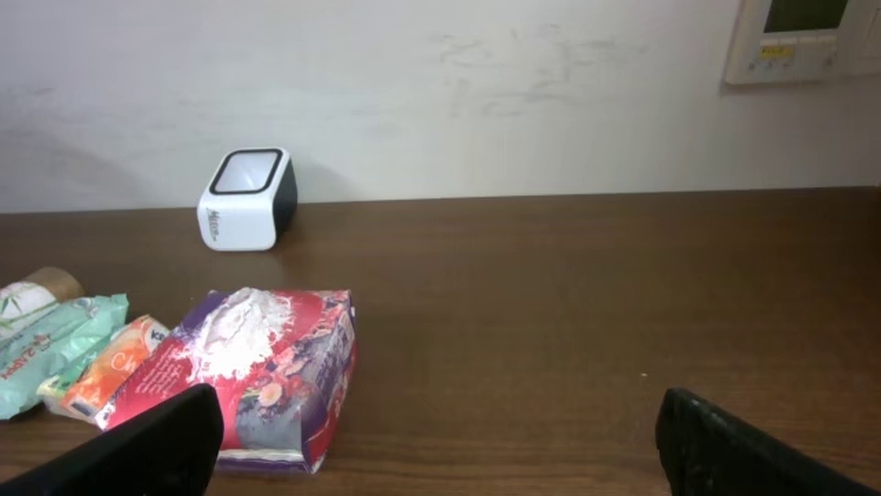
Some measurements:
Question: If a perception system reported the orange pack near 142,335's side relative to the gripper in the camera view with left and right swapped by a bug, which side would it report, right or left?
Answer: Right.

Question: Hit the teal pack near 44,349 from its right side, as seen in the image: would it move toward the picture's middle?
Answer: No.

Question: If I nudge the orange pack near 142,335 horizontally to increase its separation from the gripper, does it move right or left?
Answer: Left.

